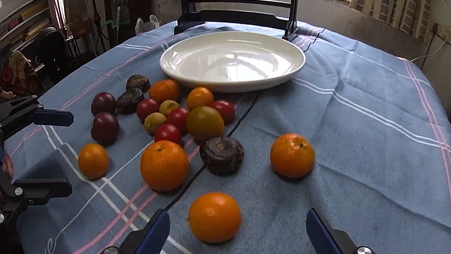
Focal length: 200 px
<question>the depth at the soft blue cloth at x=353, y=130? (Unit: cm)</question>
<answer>23.7</answer>
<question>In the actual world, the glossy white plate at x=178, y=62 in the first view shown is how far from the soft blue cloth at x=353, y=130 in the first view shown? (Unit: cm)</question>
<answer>31.8</answer>
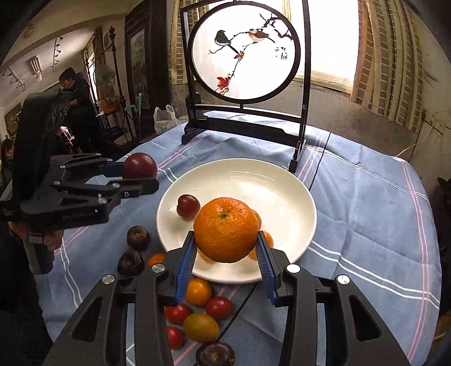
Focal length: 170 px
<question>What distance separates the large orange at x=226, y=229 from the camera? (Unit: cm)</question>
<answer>10.0</answer>
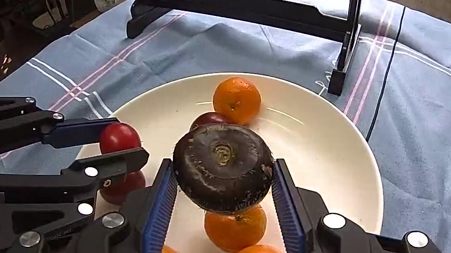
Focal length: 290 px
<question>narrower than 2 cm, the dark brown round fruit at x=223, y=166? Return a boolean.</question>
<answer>false</answer>
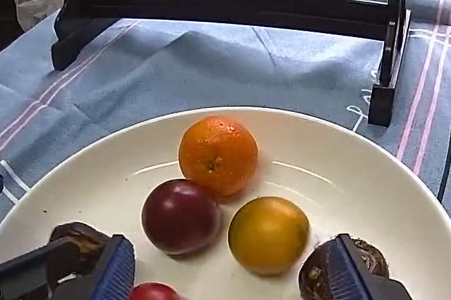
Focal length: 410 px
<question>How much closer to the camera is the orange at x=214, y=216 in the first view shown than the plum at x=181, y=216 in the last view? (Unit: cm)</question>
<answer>6.7</answer>
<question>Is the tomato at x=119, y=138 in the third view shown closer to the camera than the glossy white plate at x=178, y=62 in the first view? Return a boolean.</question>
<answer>true</answer>
